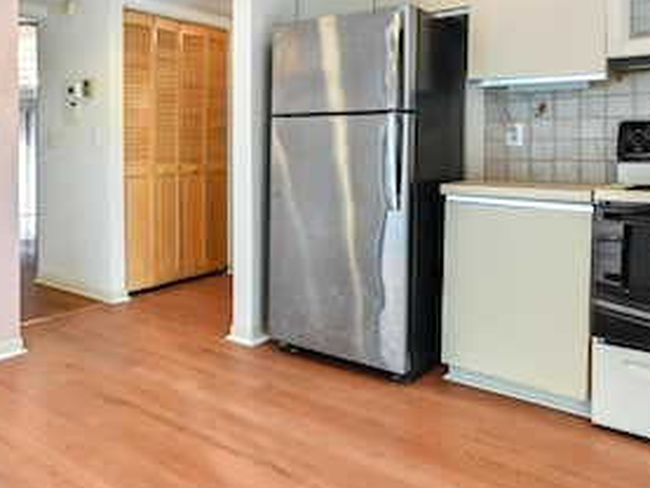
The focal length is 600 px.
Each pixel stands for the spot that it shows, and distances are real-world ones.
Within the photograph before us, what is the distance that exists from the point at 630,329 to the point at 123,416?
199 centimetres

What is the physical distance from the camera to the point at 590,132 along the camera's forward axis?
317 centimetres

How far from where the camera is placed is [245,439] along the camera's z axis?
2.44 meters

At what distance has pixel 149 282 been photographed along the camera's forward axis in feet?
14.5

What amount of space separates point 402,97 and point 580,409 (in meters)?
1.48

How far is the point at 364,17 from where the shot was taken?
9.51ft

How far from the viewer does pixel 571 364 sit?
9.57 feet

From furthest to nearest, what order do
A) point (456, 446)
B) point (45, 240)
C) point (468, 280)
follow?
point (45, 240), point (468, 280), point (456, 446)

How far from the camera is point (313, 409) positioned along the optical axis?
278cm

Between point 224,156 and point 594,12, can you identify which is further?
point 224,156

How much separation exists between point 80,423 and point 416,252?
5.53ft

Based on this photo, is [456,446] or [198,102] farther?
[198,102]

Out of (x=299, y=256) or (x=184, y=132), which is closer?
(x=299, y=256)

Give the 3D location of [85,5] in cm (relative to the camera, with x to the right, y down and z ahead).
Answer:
(-170, -171, 388)

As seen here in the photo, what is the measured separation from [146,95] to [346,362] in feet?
7.52

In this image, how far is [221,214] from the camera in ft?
16.7

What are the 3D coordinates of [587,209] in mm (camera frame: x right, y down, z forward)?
(984, -167, 2788)

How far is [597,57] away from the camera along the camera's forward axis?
9.25ft

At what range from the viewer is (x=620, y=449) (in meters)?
2.73

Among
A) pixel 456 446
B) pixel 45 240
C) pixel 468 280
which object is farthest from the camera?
pixel 45 240

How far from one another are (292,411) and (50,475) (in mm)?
1051

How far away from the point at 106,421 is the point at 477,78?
227 cm

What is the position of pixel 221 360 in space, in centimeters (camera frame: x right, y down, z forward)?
(-57, 60, 324)
